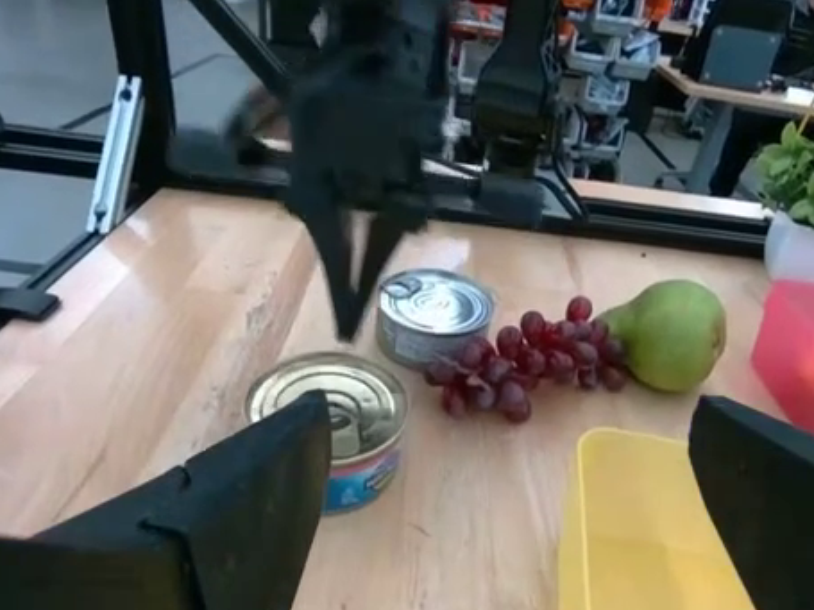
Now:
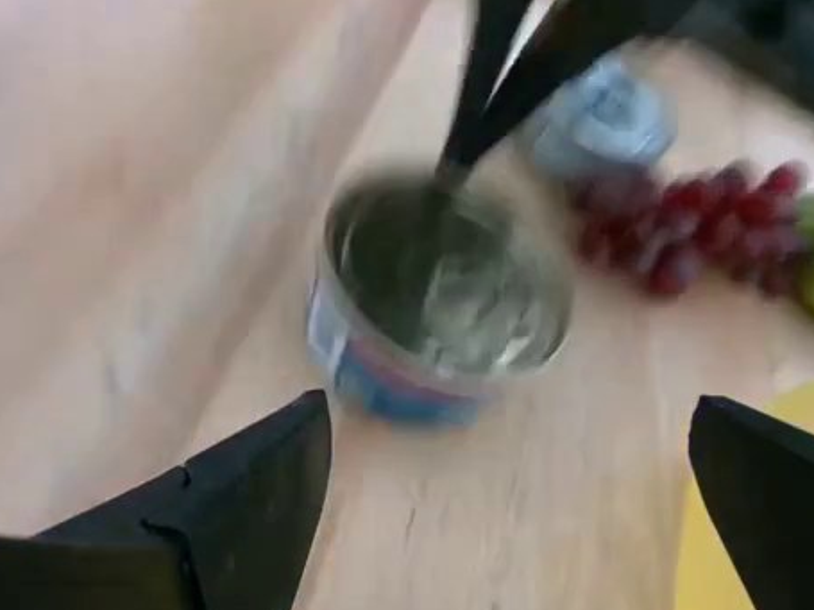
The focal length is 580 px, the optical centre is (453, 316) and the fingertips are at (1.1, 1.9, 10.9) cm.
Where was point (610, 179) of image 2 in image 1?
[448, 351]
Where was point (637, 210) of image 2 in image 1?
[469, 367]
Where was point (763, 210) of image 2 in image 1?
[557, 335]
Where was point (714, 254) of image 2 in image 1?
[540, 376]
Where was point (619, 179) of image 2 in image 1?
[455, 349]
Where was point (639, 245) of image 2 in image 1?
[479, 390]
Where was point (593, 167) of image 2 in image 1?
[435, 346]
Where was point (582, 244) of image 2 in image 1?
[443, 402]
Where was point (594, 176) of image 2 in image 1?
[438, 352]
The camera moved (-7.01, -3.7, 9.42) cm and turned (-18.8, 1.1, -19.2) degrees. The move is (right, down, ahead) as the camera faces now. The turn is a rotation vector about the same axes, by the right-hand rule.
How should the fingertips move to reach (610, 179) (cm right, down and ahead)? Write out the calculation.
Same point in image 1: (448, 351)
Lens distortion: small
With the camera's turn undone = (448, 351) rotated by (18.8, -1.1, 19.2) degrees = (458, 155)
Shift in x = 458 - 610 = -152 px
Pixels from centre = 458 - 453 = 5 px
Depth = (focal length * move right - pixels from centre * move ahead) / shift = (580 * (-7.01) - 5 * 9.42) / (-152) = (-4065.8 - 47.1) / (-152) = -4112.9 / (-152) = 27.1 cm
Right of the camera = (x - centre x) * depth / focal length = (610 - 453) * 27.1 / 580 = 7.3 cm
Down from the camera = (y - centre y) * depth / focal length = (179 - 316) * 27.1 / 580 = -6.4 cm
Offset = (right, down, depth) - fingertips = (7.3, -6.4, 27.1) - (1.1, 1.9, 10.9) = (6.2, -8.3, 16.2) cm
Between the fingers? no
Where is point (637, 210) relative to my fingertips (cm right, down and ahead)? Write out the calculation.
Same point in image 1: (469, 367)
Lens distortion: small
With the camera's turn undone = (469, 367) rotated by (18.8, -1.1, 19.2) degrees = (473, 178)
Shift in x = 473 - 637 = -164 px
Pixels from centre = 473 - 453 = 20 px
Depth = (focal length * move right - pixels from centre * move ahead) / shift = (580 * (-7.01) - 20 * 9.42) / (-164) = (-4065.8 - 188.4) / (-164) = -4254.2 / (-164) = 25.9 cm
Right of the camera = (x - centre x) * depth / focal length = (637 - 453) * 25.9 / 580 = 8.2 cm
Down from the camera = (y - centre y) * depth / focal length = (210 - 316) * 25.9 / 580 = -4.7 cm
Offset = (right, down, depth) - fingertips = (8.2, -4.7, 25.9) - (1.1, 1.9, 10.9) = (7.1, -6.6, 15.0) cm
Between the fingers? no
